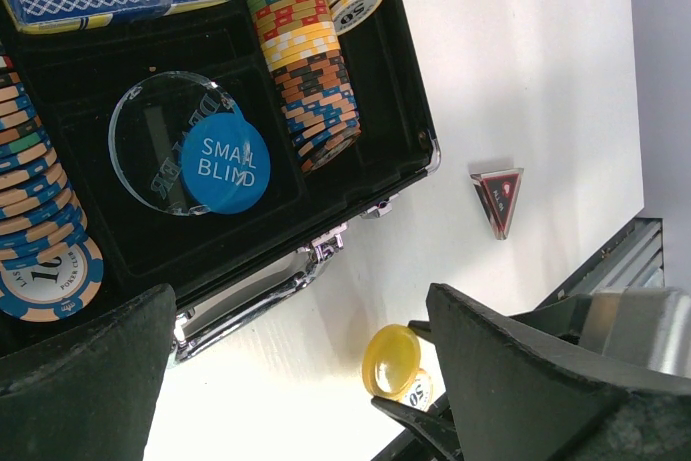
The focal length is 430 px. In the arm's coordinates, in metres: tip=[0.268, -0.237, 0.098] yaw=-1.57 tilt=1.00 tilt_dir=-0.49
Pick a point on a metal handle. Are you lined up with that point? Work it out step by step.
Metal handle: at (190, 344)
Going straight down, the gripper lands at: (232, 277)
Gap right in the picture ≈ -0.009 m
Gap up in the picture ≈ -0.036 m
Picture right, in the arm's axes = (cos(yaw), sin(yaw)) = (cos(-1.57), sin(-1.57)) = (0.001, -1.000)
Picture up, in the arm's axes = (-sin(yaw), cos(yaw)) = (1.000, 0.001)
Move = gap right * picture right + gap up * picture up = -0.009 * (0.001, -1.000) + (-0.036) * (1.000, 0.001) = (-0.036, 0.009) m
Target = tip + move = (0.268, -0.237) + (-0.036, 0.009) = (0.232, -0.228) m
Distance to move = sqrt((-0.036)^2 + 0.009^2) = 0.037 m
Lined up (within 0.02 m)? 0.037 >= 0.02, so no
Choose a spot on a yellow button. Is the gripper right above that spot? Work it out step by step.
Yellow button: at (393, 352)
Going straight down, the gripper lands at: (232, 277)
Gap right in the picture ≈ 0.115 m
Gap up in the picture ≈ -0.058 m
Picture right, in the arm's axes = (cos(yaw), sin(yaw)) = (cos(-1.57), sin(-1.57)) = (0.001, -1.000)
Picture up, in the arm's axes = (-sin(yaw), cos(yaw)) = (1.000, 0.001)
Move = gap right * picture right + gap up * picture up = 0.115 * (0.001, -1.000) + (-0.058) * (1.000, 0.001) = (-0.058, -0.115) m
Target = tip + move = (0.268, -0.237) + (-0.058, -0.115) = (0.210, -0.352) m
Distance to move = sqrt((-0.058)^2 + (-0.115)^2) = 0.129 m
Lined up (within 0.02 m)? 0.129 >= 0.02, so no
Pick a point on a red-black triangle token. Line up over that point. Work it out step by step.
Red-black triangle token: at (496, 185)
Going straight down, the gripper lands at: (232, 277)
Gap right in the picture ≈ 0.262 m
Gap up in the picture ≈ 0.055 m
Picture right, in the arm's axes = (cos(yaw), sin(yaw)) = (cos(-1.57), sin(-1.57)) = (0.001, -1.000)
Picture up, in the arm's axes = (-sin(yaw), cos(yaw)) = (1.000, 0.001)
Move = gap right * picture right + gap up * picture up = 0.262 * (0.001, -1.000) + 0.055 * (1.000, 0.001) = (0.055, -0.262) m
Target = tip + move = (0.268, -0.237) + (0.055, -0.262) = (0.323, -0.499) m
Distance to move = sqrt(0.055^2 + (-0.262)^2) = 0.268 m
Lined up already (within 0.02 m)? 0.268 >= 0.02, so no
